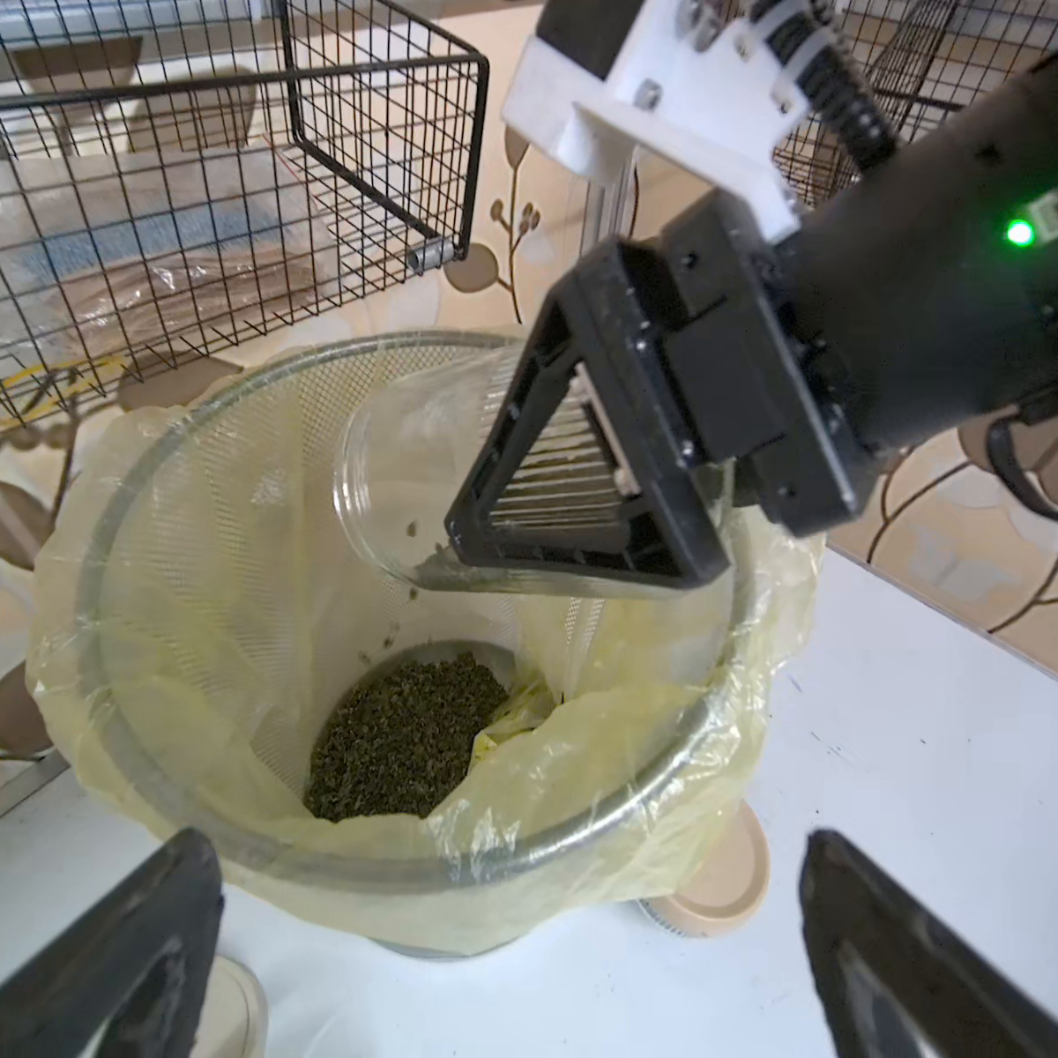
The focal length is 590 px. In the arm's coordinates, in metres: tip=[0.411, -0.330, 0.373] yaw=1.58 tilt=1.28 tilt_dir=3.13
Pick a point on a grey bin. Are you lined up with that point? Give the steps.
Grey bin: pixel (96, 566)
Where the gripper would land if lowered vertically: below the image
Gap right in the image: about -0.149 m
Gap up in the image: about 0.114 m
Image right, in the arm's axes = (cos(yaw), sin(yaw)) = (cos(1.58), sin(1.58)) = (-0.009, 1.000)
Image up, in the arm's axes = (-sin(yaw), cos(yaw)) = (-1.000, -0.009)
Move = gap right * image right + gap up * image up = -0.149 * (-0.009, 1.000) + 0.114 * (-1.000, -0.009) = (-0.113, -0.150) m
Goal = tip + move = (0.411, -0.330) + (-0.113, -0.150) = (0.298, -0.480) m
Length of the move = sqrt((-0.113)^2 + (-0.150)^2) = 0.188 m
Lined up (within 0.02 m)? 0.188 >= 0.02, so no
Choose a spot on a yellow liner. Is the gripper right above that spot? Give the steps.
Yellow liner: pixel (629, 733)
Where the gripper would land if lowered vertically: below the image
Gap right in the image: about 0.044 m
Gap up in the image: about 0.061 m
Image right, in the arm's axes = (cos(yaw), sin(yaw)) = (cos(1.58), sin(1.58)) = (-0.009, 1.000)
Image up, in the arm's axes = (-sin(yaw), cos(yaw)) = (-1.000, -0.009)
Move = gap right * image right + gap up * image up = 0.044 * (-0.009, 1.000) + 0.061 * (-1.000, -0.009) = (-0.061, 0.043) m
Goal = tip + move = (0.411, -0.330) + (-0.061, 0.043) = (0.350, -0.287) m
Length of the move = sqrt((-0.061)^2 + 0.043^2) = 0.075 m
Lined up (within 0.02 m)? 0.075 >= 0.02, so no
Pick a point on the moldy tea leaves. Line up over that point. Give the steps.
Moldy tea leaves: pixel (400, 733)
Where the gripper would land if lowered vertically: below the image
Gap right in the image: about -0.066 m
Gap up in the image: about 0.189 m
Image right, in the arm's axes = (cos(yaw), sin(yaw)) = (cos(1.58), sin(1.58)) = (-0.009, 1.000)
Image up, in the arm's axes = (-sin(yaw), cos(yaw)) = (-1.000, -0.009)
Move = gap right * image right + gap up * image up = -0.066 * (-0.009, 1.000) + 0.189 * (-1.000, -0.009) = (-0.188, -0.068) m
Goal = tip + move = (0.411, -0.330) + (-0.188, -0.068) = (0.223, -0.398) m
Length of the move = sqrt((-0.188)^2 + (-0.068)^2) = 0.200 m
Lined up before moving (within 0.02 m)? 0.200 >= 0.02, so no
